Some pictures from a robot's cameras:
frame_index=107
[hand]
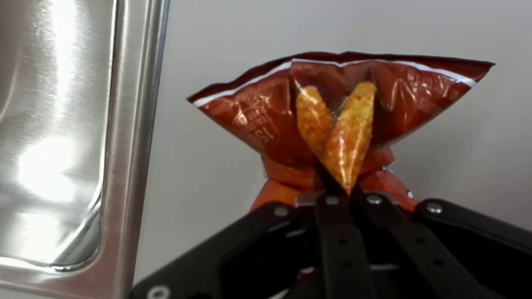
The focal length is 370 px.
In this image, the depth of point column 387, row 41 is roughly 27 centimetres.
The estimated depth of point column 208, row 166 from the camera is 31 centimetres.
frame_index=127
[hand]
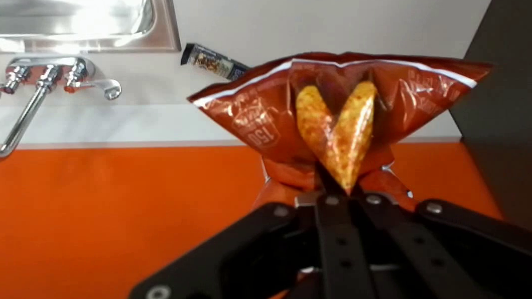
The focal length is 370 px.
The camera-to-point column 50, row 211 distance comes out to 61 centimetres.
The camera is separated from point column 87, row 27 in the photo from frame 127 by 67 centimetres.
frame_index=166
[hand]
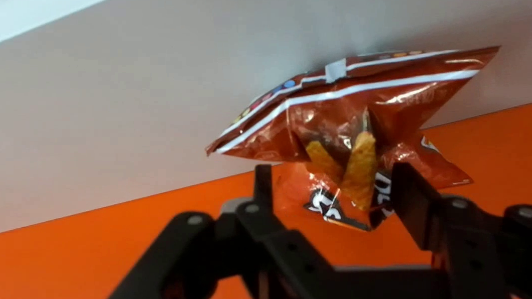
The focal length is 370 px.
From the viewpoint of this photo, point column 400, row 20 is 18 centimetres away.
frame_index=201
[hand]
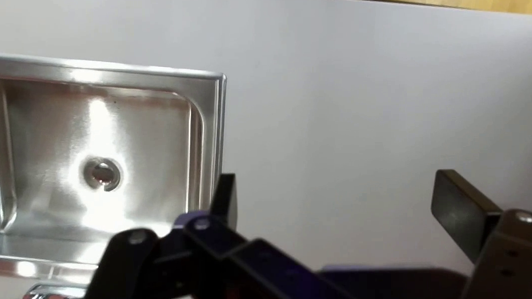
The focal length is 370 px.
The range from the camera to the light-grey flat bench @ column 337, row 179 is 56 centimetres.
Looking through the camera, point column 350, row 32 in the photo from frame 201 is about 50 centimetres away.
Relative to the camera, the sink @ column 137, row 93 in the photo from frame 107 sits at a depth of 28 centimetres.
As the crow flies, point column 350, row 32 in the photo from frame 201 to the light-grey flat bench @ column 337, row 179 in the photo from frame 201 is 21 centimetres.
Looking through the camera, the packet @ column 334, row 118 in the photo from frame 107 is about 14 centimetres away.
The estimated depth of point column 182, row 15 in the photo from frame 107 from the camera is 26 centimetres.
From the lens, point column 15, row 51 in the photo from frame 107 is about 38 centimetres away.
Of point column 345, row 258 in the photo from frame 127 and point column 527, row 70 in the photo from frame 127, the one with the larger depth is point column 527, row 70 in the photo from frame 127.
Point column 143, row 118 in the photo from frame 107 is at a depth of 29 centimetres.
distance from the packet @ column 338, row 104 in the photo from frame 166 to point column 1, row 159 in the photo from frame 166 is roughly 24 centimetres
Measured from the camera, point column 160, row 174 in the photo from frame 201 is 69 centimetres away.
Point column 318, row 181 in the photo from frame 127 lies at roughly 15 centimetres from the camera.
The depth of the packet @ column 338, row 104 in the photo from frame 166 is 16 centimetres.
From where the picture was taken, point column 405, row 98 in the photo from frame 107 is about 14 centimetres away.
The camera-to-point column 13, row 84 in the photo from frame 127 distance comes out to 64 centimetres.
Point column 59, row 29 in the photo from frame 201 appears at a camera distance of 53 centimetres.
